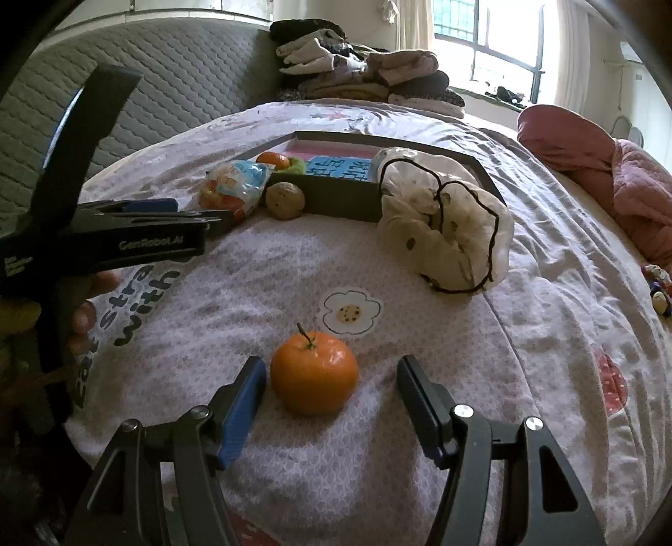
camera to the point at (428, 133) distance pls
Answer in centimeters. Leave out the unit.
49.9

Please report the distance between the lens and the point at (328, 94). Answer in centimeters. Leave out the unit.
103.9

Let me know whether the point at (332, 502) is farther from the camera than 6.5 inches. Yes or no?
no

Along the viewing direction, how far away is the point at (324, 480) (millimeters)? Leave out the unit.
83

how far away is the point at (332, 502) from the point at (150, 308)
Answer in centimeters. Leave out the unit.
15.9

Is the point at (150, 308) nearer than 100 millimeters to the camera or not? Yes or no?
no

